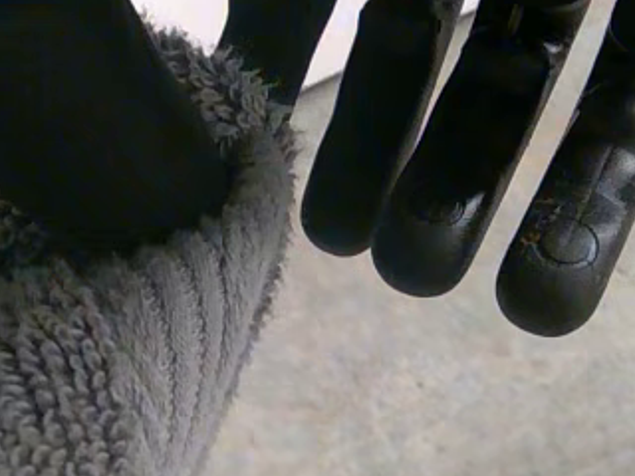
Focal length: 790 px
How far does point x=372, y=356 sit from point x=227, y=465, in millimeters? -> I'd say 183 millimeters.
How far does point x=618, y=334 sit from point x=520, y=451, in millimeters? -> I'd say 146 millimeters.
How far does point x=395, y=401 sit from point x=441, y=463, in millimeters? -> I'd say 77 millimeters.
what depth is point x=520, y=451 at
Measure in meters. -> Somewhere near 0.696 meters.
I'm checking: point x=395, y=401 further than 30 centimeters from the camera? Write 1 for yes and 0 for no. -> 1
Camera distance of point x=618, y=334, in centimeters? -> 73.1 centimeters, roughly.
